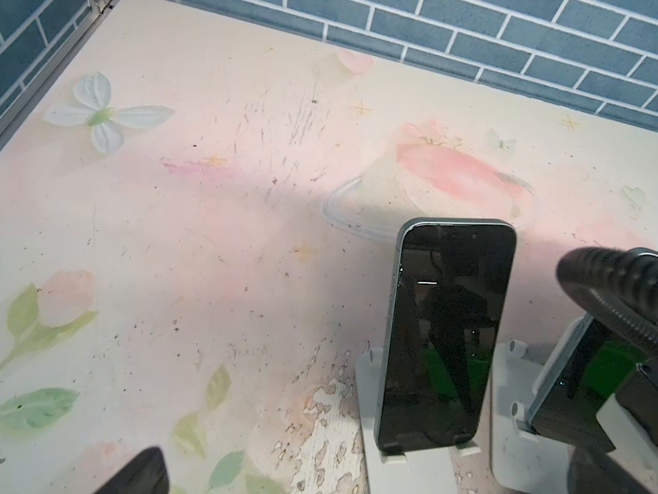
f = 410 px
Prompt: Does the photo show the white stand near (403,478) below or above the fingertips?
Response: below

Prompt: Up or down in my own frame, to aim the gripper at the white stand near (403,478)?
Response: down

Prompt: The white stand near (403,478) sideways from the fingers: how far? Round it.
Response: 3 centimeters to the right

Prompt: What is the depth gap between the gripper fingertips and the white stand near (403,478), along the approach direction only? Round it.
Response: 13 centimeters

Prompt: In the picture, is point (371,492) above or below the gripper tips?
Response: below

